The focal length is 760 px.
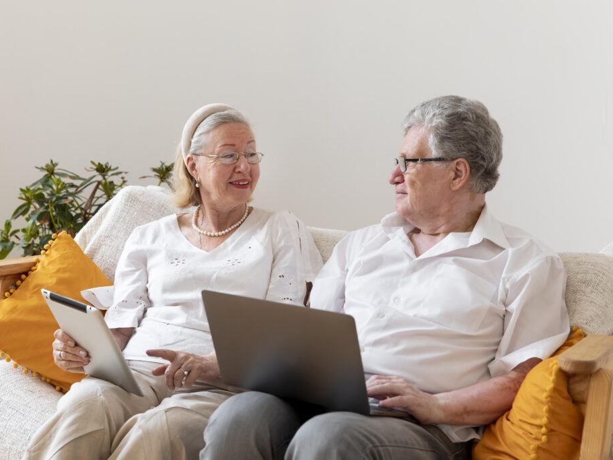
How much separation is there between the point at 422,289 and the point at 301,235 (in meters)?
0.51

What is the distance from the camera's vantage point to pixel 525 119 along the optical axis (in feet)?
10.7

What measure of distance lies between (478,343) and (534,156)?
68.1 inches

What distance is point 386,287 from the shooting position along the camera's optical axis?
1.90 m

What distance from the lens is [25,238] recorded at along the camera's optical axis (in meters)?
3.19

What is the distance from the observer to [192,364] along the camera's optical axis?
6.17 feet

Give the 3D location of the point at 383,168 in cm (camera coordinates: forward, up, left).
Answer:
(381, 31, -38)

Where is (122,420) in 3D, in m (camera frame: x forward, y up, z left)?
(1.81, -0.45, 0.44)

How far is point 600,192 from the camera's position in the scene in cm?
311

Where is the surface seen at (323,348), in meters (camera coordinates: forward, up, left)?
(1.51, -0.23, -0.03)

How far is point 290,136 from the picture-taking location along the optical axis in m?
4.09

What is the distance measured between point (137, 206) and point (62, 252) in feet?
0.97

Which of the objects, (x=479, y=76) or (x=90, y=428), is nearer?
(x=90, y=428)

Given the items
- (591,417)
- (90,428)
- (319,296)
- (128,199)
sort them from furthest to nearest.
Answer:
(128,199) > (319,296) > (90,428) > (591,417)

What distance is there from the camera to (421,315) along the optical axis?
1786mm

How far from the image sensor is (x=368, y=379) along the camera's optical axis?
1.76 metres

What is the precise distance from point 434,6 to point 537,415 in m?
2.50

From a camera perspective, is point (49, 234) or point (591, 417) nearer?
point (591, 417)

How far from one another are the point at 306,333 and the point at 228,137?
867mm

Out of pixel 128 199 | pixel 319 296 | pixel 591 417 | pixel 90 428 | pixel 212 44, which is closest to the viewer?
pixel 591 417

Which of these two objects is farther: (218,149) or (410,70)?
(410,70)

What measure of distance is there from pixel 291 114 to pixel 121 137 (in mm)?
896

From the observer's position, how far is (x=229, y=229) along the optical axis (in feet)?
7.35
